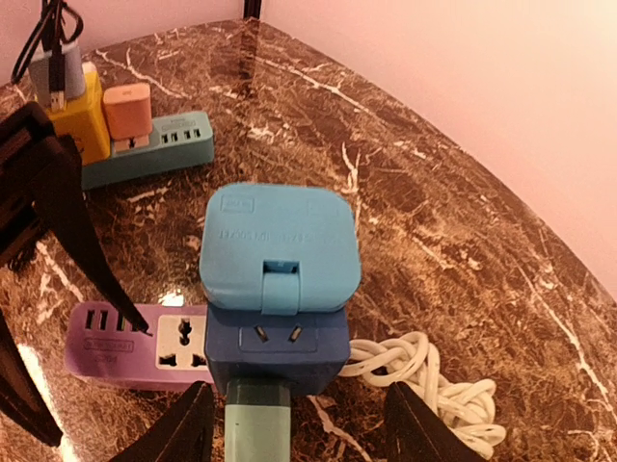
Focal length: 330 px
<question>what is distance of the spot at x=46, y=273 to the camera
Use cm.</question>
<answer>Its depth is about 21.1cm.</answer>
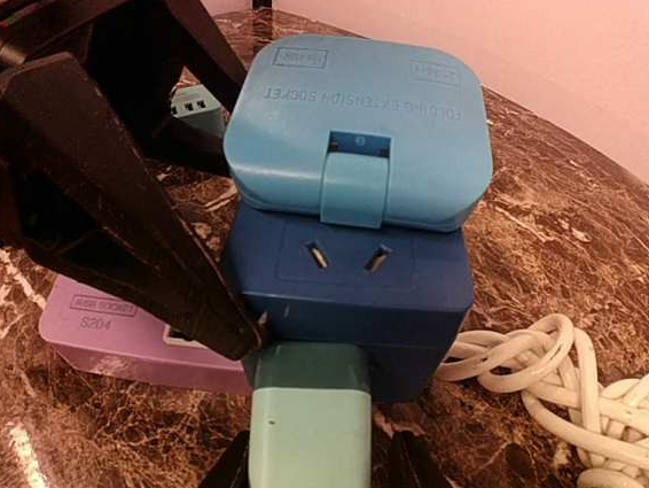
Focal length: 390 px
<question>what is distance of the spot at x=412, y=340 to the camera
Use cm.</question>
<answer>Its depth is about 8.7cm.</answer>
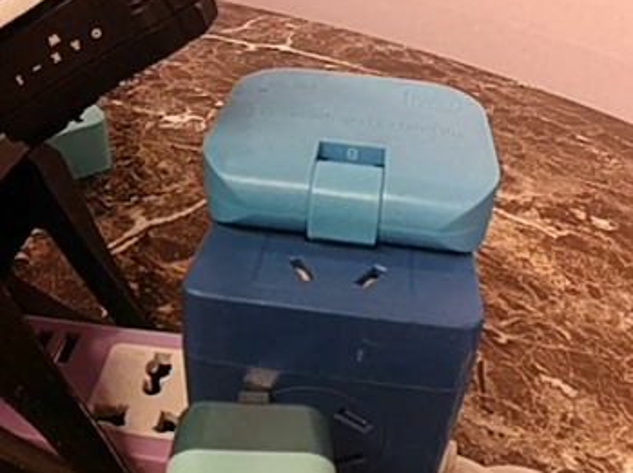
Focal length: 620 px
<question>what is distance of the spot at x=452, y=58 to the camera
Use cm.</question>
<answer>Its depth is about 54.7cm.</answer>
